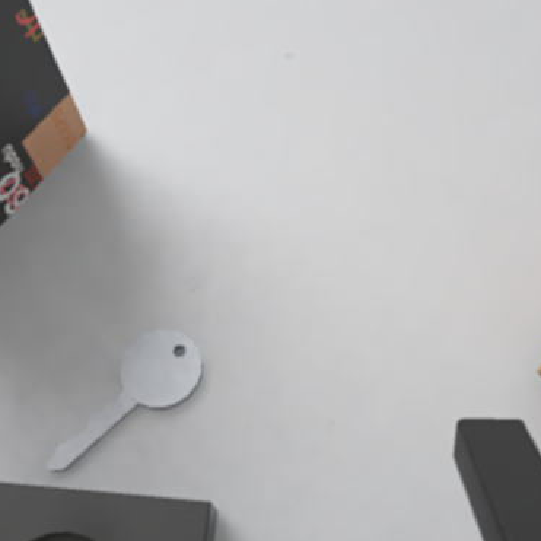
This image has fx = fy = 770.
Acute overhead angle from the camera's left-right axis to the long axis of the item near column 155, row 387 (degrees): 35
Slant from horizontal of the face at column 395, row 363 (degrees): 0
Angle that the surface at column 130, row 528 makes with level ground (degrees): 0
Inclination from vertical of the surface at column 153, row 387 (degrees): 90
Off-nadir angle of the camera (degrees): 27
